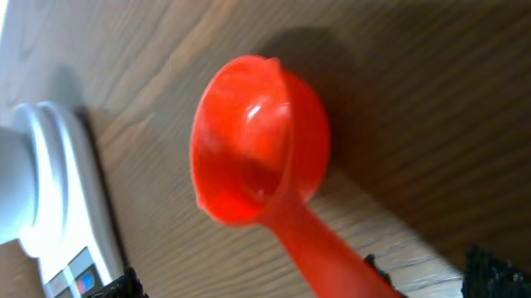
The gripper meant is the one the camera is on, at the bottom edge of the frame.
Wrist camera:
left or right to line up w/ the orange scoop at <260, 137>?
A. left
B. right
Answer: A
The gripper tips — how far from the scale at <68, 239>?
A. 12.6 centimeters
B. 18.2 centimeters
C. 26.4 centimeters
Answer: C
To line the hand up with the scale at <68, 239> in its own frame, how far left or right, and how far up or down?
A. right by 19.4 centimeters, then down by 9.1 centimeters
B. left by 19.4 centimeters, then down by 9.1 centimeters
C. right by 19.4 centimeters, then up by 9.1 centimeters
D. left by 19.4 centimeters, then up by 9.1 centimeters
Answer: B
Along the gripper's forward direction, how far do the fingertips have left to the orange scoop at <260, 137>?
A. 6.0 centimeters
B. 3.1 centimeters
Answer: A
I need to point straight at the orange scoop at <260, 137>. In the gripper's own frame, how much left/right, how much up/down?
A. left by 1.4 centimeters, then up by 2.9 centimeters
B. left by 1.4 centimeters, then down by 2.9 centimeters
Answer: A
